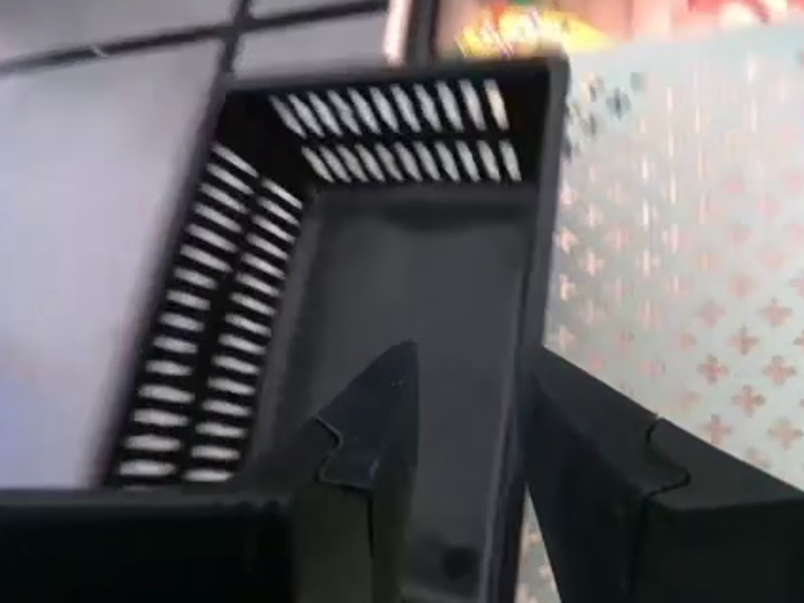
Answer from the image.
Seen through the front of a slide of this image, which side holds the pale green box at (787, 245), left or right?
right

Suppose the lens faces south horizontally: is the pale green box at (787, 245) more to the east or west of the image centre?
west

